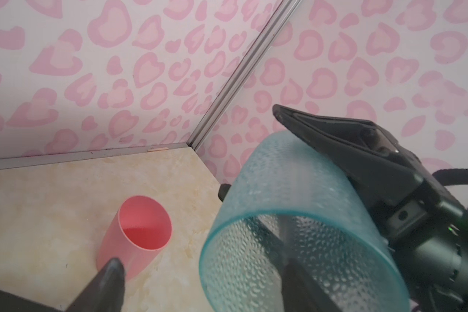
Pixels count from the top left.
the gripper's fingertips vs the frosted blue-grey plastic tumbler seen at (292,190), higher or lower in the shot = Lower
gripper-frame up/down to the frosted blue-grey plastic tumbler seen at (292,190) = Up: 0.7 in
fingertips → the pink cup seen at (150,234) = 12.1 in
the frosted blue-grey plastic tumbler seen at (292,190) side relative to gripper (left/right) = Right
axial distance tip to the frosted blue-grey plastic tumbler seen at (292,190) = 1.0 in
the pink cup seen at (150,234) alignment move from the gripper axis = Left: 2.9 in, down: 8.3 in
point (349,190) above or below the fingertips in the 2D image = Above
